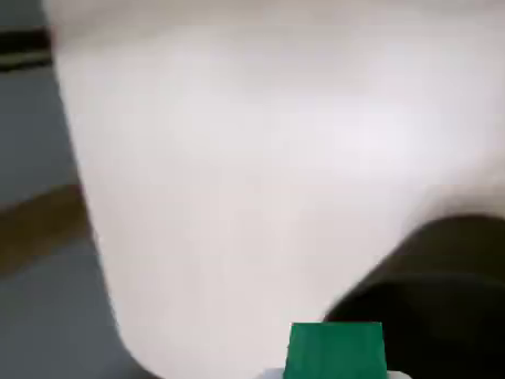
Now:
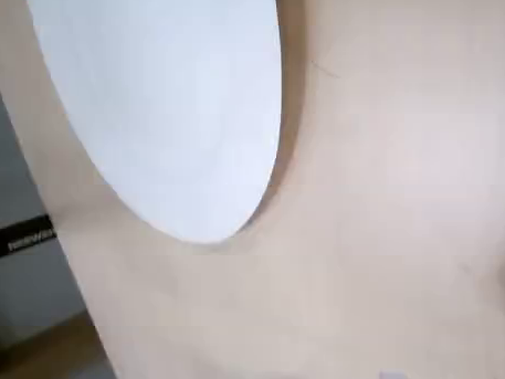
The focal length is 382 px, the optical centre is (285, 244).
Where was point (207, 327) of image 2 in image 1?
[396, 136]
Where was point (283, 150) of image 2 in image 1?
out of view
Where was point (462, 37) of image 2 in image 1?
out of view
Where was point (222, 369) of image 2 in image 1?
[397, 184]
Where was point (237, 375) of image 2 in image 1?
[419, 186]
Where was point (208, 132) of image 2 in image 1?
out of view
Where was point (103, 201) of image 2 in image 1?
out of view
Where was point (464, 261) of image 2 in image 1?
out of view
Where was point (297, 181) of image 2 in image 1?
out of view
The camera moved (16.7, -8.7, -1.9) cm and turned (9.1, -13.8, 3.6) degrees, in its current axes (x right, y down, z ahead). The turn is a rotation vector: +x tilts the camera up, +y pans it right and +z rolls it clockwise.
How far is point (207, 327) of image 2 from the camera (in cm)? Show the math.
Same point in image 1: (396, 136)
Lens distortion: small
Without the rotation = (396, 136) rotated by (-9.1, 13.8, -3.6) degrees = (494, 182)
Disparity in x = 494 - 207 = 287 px
Pixels from centre = 494 - 285 = 209 px
Depth = (focal length * move right - pixels from centre * move ahead) / disparity = (382 * 16.7 - 209 * (-1.9)) / 287 = (6379.4 - (-397.1)) / 287 = 6776.5 / 287 = 23.6 cm
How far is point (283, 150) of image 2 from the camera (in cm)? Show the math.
Same point in image 1: out of view, so can't triangulate
Depth: about 14.8 cm
